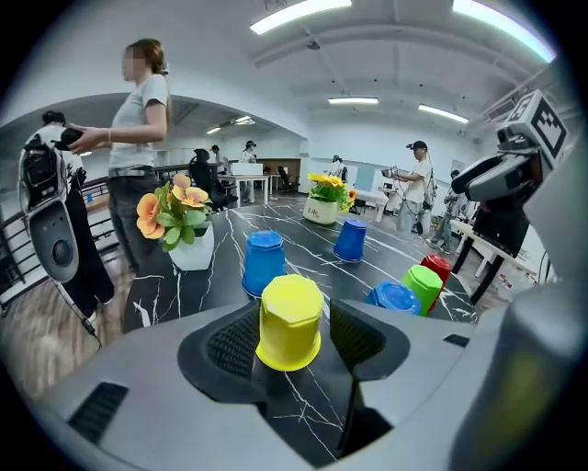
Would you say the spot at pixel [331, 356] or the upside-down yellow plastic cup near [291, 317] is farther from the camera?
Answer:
The spot at pixel [331, 356]
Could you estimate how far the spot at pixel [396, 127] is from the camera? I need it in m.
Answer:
Around 3.13 m
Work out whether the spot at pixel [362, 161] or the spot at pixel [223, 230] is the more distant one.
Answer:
The spot at pixel [362, 161]
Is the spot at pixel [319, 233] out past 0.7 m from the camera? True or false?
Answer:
False
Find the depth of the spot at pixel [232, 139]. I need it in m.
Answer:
Around 5.18 m
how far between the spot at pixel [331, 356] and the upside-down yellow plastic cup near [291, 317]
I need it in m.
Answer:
Around 0.10 m
